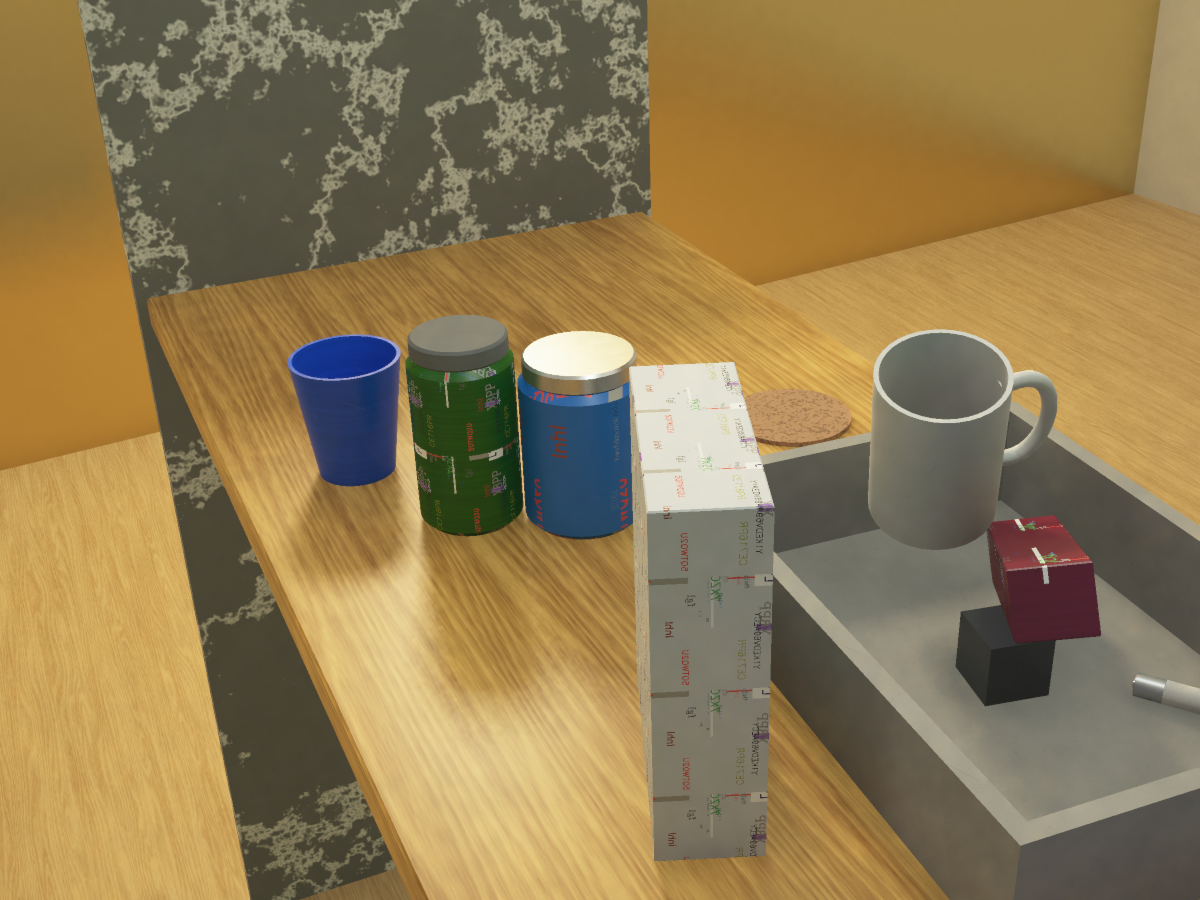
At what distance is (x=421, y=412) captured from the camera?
1.016 metres

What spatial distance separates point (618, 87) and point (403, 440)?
0.595m

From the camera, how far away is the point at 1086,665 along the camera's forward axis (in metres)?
0.892

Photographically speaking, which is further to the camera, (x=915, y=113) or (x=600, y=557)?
(x=915, y=113)

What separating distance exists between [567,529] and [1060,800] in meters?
0.391

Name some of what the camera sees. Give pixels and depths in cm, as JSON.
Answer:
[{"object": "mug", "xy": [945, 458], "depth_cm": 86.3}, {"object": "battery", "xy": [1167, 692], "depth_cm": 84.8}]

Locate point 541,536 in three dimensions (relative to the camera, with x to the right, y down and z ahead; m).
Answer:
(-0.042, 0.062, 1.053)

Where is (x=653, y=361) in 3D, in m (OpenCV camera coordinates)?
(0.048, -0.079, 1.315)

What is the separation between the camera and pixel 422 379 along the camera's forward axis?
1001 millimetres

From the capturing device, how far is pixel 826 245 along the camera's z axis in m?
3.803

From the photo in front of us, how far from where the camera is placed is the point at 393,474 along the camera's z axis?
114.3 centimetres

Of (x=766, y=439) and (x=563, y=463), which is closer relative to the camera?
(x=563, y=463)

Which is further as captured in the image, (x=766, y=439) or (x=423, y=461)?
(x=766, y=439)

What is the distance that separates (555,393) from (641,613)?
0.825 feet

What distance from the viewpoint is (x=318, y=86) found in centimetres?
147.5

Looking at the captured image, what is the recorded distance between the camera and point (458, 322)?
1034mm

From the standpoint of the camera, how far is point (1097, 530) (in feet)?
3.181

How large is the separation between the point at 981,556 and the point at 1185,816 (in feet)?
1.078
